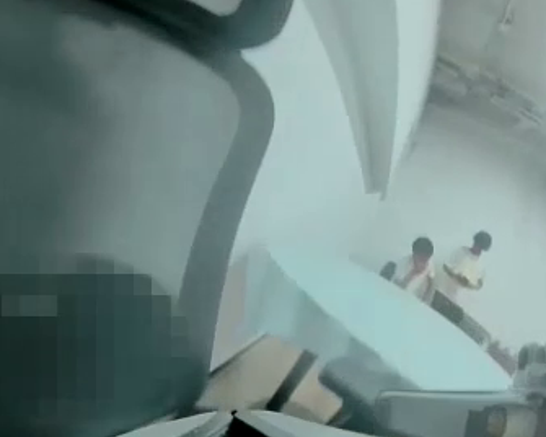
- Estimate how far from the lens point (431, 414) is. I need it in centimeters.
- Maybe 11.6cm.
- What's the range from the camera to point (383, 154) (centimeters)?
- Depth: 181.3cm.
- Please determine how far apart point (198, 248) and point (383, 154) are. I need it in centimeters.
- The distance is about 182.2cm.
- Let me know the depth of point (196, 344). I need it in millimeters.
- Roughly 288mm.
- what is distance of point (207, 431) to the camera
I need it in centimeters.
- Somewhere near 6.5cm.
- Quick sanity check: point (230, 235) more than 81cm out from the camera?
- No.
